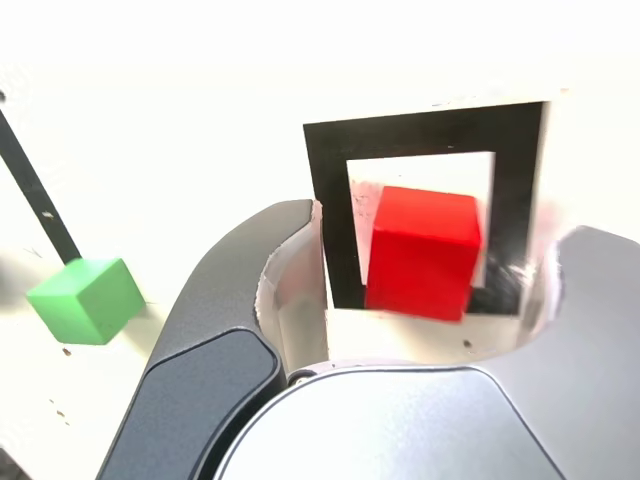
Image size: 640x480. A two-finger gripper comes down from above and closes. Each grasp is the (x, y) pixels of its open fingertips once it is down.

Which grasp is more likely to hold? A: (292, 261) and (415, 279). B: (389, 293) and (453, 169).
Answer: B

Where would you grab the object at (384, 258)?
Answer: [[353, 230], [493, 250]]

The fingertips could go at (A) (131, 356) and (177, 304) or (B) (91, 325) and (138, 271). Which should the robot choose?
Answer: B

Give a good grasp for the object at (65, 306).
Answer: [[76, 236], [132, 335]]

